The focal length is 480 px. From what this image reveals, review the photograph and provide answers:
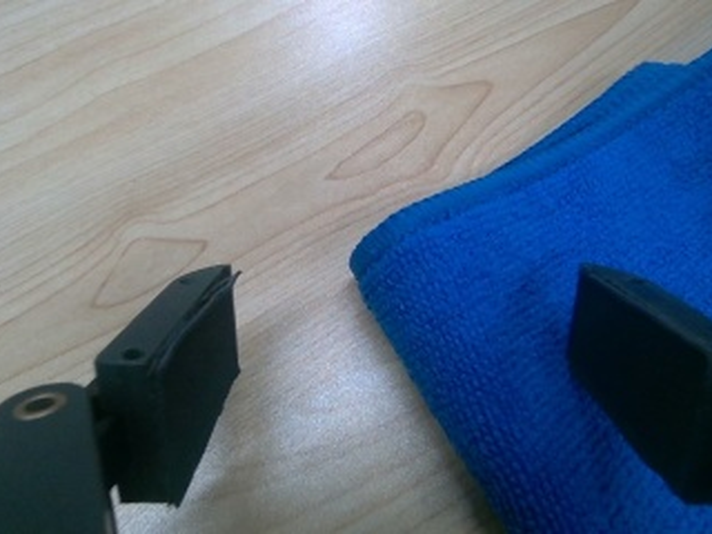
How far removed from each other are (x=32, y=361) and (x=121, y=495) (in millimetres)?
62

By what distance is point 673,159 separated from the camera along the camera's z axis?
11.6 cm

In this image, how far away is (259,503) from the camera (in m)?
0.101

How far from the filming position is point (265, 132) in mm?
142

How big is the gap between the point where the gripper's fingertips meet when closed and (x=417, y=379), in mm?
22

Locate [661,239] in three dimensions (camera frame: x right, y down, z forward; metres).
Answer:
(0.068, -0.006, 0.107)

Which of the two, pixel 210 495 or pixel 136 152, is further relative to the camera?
pixel 136 152

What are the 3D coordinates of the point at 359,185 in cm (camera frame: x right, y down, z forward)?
(0.1, -2.3, 13.4)

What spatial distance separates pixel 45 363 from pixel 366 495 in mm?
80

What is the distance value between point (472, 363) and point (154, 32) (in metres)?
0.148

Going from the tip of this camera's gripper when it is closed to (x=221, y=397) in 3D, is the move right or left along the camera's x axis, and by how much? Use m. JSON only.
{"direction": "left", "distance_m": 0.033}

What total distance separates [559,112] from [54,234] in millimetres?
148

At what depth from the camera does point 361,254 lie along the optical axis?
0.317 ft

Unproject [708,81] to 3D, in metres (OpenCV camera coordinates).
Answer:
(0.087, -0.046, 0.119)

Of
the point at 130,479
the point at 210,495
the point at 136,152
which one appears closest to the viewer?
the point at 130,479

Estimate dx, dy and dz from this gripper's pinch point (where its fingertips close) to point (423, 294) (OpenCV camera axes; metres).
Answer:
(0.004, -0.002, -0.023)

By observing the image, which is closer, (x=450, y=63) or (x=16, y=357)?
(x=16, y=357)

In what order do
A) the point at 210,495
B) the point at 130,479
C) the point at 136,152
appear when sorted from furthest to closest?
the point at 136,152
the point at 210,495
the point at 130,479

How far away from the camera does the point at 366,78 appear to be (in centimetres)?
15.1

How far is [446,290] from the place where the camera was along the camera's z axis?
9.1 cm

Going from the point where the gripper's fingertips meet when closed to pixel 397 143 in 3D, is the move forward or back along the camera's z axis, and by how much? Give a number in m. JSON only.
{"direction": "forward", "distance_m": 0.027}

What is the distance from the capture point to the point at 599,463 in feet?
0.280

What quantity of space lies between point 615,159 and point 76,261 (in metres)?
0.137

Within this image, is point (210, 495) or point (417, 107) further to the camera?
point (417, 107)

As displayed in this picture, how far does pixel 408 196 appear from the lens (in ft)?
0.438

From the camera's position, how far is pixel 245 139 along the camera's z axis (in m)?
0.140

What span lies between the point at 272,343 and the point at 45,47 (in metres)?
0.127
